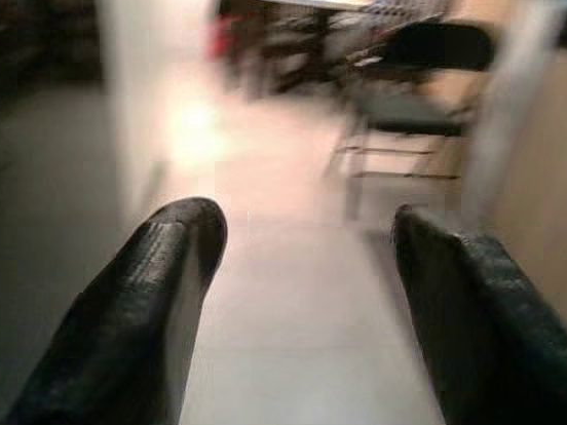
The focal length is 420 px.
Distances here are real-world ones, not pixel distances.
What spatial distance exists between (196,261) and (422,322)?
46 mm

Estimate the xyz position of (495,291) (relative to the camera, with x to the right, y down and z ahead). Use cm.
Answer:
(3.2, 1.2, 6.2)

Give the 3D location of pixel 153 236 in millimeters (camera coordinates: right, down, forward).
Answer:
(-23, 4, 71)

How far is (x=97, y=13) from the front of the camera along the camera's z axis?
34.13 inches

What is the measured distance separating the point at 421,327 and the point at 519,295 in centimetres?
2.5

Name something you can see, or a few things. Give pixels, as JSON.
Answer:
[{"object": "black folding chair", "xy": [439, 48]}]

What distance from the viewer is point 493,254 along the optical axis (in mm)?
69

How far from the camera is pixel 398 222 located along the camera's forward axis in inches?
3.98

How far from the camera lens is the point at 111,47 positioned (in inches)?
36.33

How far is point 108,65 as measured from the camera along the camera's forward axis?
0.917 meters

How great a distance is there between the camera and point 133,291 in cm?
6.1

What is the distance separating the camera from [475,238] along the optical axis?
73mm

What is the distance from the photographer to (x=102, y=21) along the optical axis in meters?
0.882
